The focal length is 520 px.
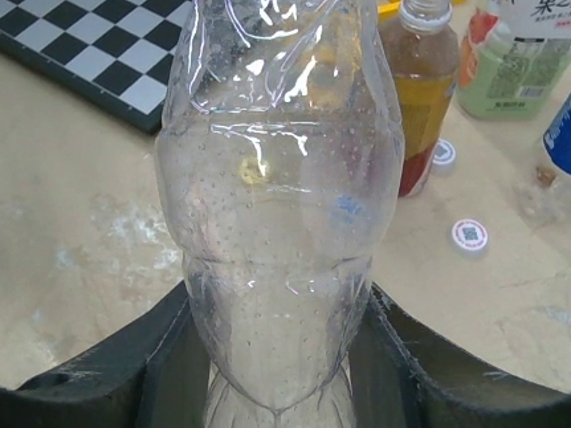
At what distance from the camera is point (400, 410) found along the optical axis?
0.225 feet

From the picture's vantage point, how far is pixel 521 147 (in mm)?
476

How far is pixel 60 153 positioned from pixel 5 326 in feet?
0.53

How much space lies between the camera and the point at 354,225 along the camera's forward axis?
0.09 meters

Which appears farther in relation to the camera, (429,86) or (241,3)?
(429,86)

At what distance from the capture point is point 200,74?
9.0cm

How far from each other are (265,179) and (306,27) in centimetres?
2.8

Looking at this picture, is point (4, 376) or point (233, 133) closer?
point (233, 133)

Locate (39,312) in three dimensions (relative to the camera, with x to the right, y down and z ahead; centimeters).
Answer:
(-18.6, 7.4, 39.0)

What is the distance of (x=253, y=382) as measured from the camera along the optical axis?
91 millimetres

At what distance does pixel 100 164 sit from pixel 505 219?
35.3 centimetres

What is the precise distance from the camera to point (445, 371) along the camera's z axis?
7.7 cm

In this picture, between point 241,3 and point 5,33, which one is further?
point 5,33

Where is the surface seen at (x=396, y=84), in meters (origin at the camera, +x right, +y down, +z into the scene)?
(0.071, -0.083, 0.333)

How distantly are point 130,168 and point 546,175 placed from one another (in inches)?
14.43

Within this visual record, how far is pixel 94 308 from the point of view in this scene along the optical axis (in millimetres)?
393

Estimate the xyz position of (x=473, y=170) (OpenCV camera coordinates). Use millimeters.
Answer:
(167, -39, 462)

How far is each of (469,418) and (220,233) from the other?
52mm

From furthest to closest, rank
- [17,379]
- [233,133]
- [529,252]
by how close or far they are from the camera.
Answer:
[529,252] > [17,379] > [233,133]

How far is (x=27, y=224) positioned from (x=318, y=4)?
405 mm

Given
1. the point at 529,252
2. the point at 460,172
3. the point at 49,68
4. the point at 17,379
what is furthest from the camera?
the point at 49,68

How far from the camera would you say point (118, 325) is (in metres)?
0.39

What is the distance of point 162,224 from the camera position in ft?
1.41
